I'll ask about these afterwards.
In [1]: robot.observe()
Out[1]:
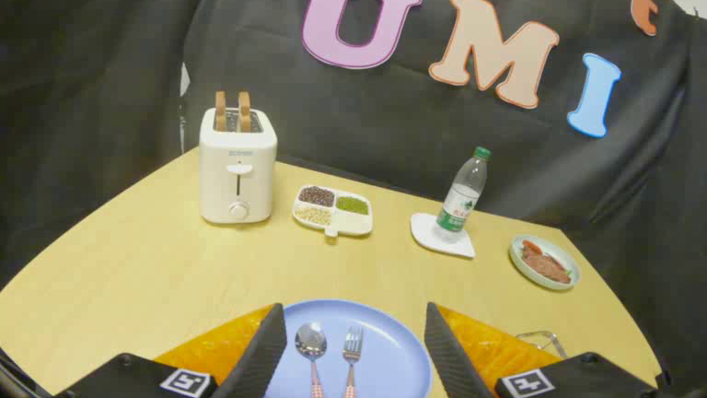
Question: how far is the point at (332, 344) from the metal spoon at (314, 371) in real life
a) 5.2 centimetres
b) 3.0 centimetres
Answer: a) 5.2 centimetres

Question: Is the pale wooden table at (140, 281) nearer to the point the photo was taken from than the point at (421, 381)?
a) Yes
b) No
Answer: b) No

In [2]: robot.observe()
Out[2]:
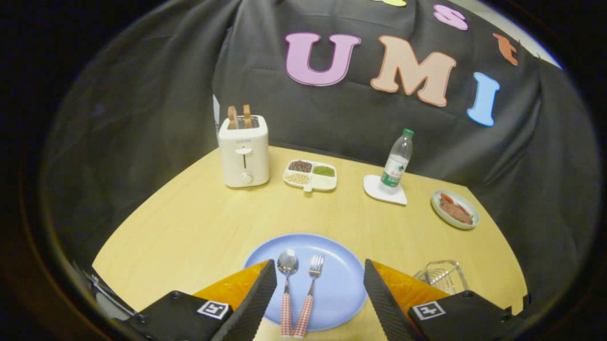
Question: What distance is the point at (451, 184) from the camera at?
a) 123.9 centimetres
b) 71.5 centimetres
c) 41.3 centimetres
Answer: b) 71.5 centimetres

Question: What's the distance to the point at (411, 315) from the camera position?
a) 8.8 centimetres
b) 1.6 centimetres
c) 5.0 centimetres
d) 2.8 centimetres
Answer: c) 5.0 centimetres

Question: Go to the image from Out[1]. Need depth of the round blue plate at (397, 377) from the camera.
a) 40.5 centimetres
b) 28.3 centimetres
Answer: b) 28.3 centimetres

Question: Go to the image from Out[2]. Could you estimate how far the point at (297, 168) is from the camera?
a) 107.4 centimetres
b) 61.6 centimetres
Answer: b) 61.6 centimetres

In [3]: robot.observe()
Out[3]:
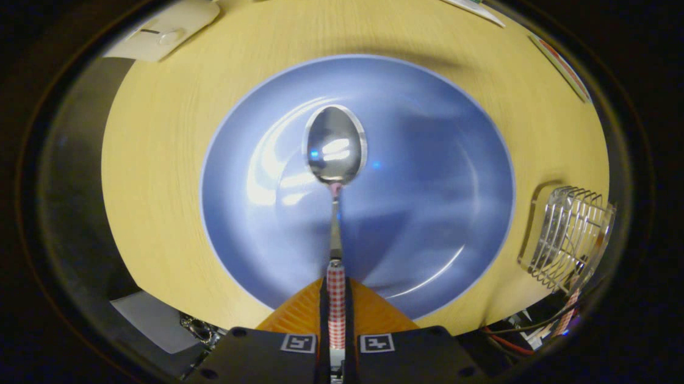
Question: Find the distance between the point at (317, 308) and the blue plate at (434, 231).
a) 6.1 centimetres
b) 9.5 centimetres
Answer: b) 9.5 centimetres

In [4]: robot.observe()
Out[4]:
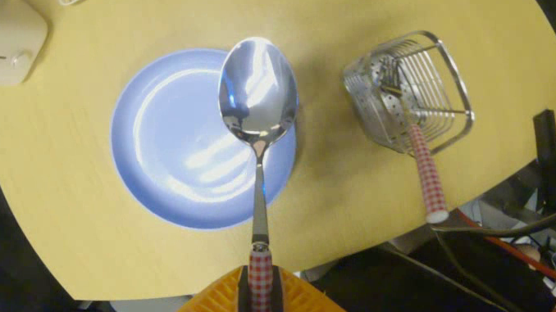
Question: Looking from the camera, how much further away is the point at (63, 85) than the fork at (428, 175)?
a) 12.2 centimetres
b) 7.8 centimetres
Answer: a) 12.2 centimetres

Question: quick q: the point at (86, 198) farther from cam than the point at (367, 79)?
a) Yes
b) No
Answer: a) Yes

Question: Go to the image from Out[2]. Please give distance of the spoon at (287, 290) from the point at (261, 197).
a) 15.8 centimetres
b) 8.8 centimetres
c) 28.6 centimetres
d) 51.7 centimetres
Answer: c) 28.6 centimetres

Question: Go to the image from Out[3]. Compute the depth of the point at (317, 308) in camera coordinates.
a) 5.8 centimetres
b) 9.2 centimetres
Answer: b) 9.2 centimetres

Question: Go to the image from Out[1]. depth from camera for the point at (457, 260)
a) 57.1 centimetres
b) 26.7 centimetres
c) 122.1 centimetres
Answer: a) 57.1 centimetres

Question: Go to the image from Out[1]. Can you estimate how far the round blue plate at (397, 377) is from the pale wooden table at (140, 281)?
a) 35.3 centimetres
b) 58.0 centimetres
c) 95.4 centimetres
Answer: a) 35.3 centimetres

